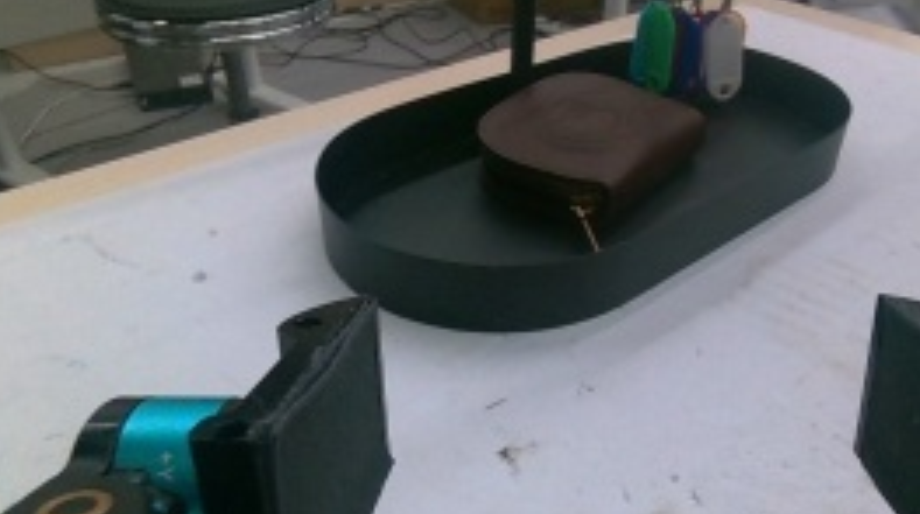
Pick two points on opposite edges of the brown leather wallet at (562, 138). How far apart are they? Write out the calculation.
Actual size ≈ 9.1 cm
Opposite edges: (489, 108), (664, 181)
Apparent size = √((664 - 489)² + (181 - 108)²) = 190 px
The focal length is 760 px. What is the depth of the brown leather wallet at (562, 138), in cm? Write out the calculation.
Distance = focal length · actual size / apparent size = 760 · 9.1 / 190 = 36.4 cm
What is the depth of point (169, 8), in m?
0.95
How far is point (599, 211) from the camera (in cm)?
32.9
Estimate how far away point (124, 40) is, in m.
0.98
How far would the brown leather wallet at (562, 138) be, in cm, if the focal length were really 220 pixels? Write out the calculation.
Distance = focal length · actual size / apparent size = 220 · 9.1 / 190 = 10.5 cm
